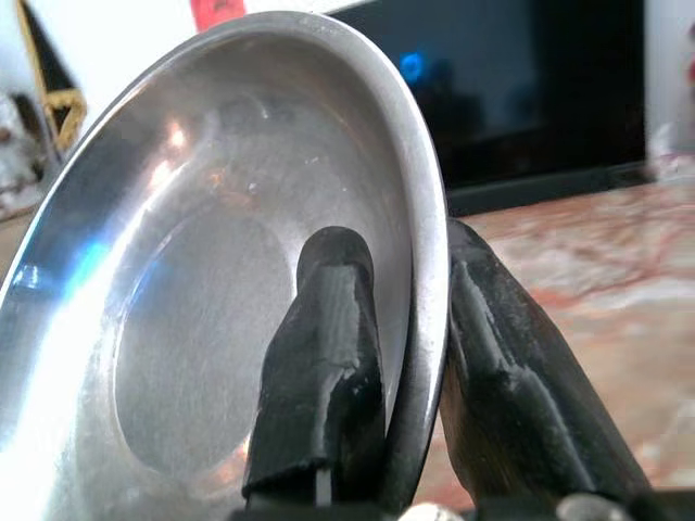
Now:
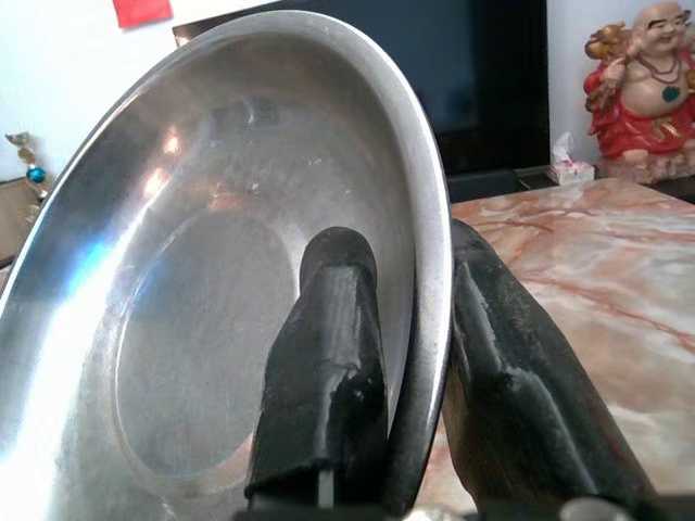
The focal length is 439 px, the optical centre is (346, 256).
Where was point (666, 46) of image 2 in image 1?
out of view
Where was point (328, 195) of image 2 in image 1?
moved
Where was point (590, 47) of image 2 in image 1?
out of view
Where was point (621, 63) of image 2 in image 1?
out of view
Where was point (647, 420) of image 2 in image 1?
out of view
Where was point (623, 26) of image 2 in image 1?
out of view
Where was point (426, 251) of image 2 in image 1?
moved
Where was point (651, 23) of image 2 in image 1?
out of view
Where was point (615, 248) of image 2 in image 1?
out of view
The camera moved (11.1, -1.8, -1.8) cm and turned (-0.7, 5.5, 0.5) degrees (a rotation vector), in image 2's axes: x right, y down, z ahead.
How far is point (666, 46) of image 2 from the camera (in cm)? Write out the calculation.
In image 1: out of view, so can't triangulate
Depth ≈ 111.4 cm
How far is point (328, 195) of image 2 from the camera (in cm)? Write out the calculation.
In image 1: it moved, so can't triangulate
Depth ≈ 12.8 cm
